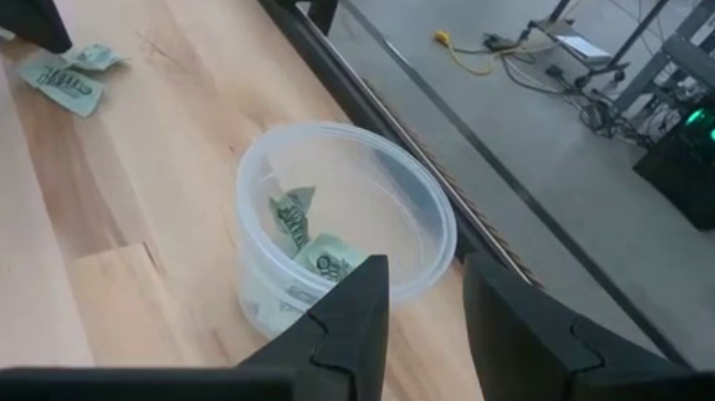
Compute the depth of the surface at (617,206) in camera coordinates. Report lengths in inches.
82.1
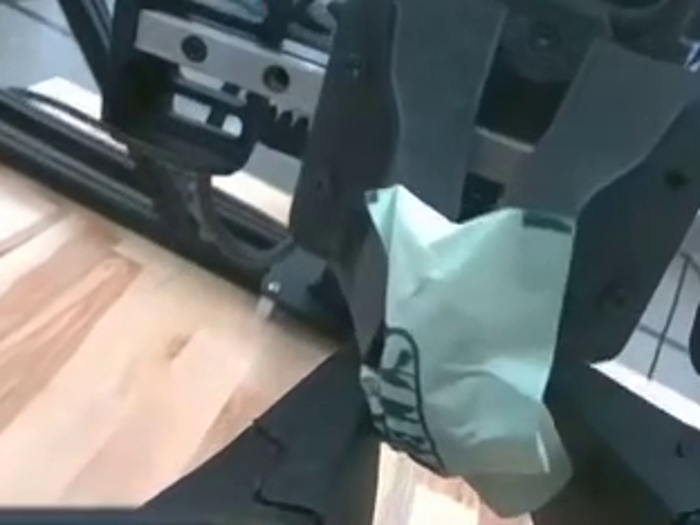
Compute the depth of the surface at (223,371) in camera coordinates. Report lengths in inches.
18.7
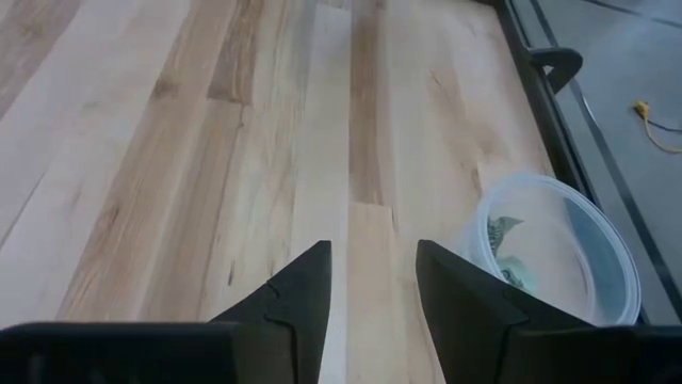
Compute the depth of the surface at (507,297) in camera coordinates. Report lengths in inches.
2.6
